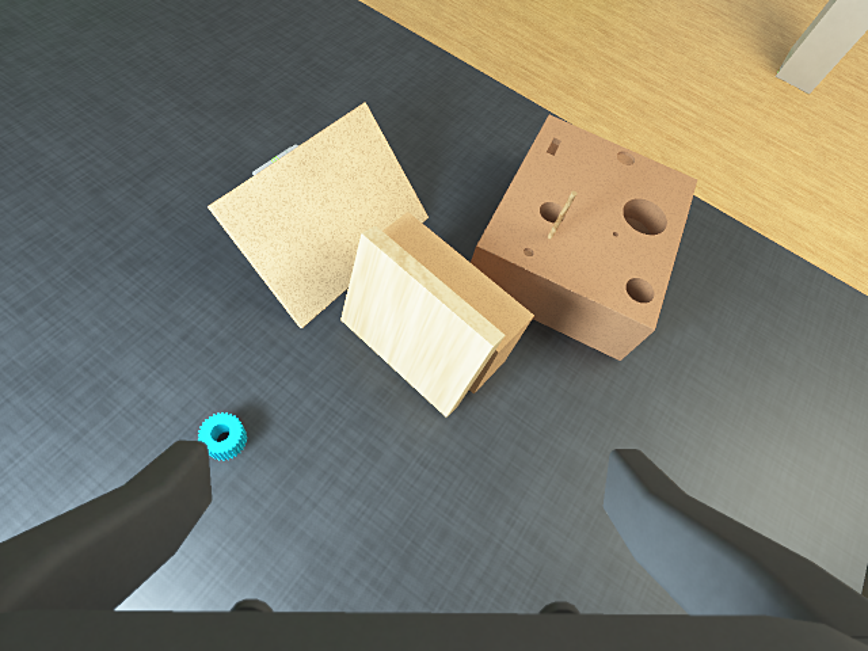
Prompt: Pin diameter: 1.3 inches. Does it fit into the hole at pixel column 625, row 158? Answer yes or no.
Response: No.

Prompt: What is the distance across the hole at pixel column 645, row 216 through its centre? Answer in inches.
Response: 1.7 inches.

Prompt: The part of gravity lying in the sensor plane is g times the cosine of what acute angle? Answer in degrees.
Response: 61°.

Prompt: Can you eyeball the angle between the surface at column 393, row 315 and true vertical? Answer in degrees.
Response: 12°.

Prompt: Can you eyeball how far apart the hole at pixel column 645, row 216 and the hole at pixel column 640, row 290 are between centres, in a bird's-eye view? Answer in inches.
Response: 3.4 inches.

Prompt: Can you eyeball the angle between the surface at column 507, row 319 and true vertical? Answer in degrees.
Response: 90°.

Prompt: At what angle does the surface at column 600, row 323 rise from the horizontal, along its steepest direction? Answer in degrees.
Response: 90°.

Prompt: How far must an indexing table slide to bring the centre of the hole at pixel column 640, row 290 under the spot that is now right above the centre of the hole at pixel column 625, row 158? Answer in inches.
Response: 6.3 inches.

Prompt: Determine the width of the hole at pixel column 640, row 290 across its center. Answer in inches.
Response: 1.0 inches.

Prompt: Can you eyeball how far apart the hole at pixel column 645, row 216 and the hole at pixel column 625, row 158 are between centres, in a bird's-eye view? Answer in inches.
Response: 3.0 inches.

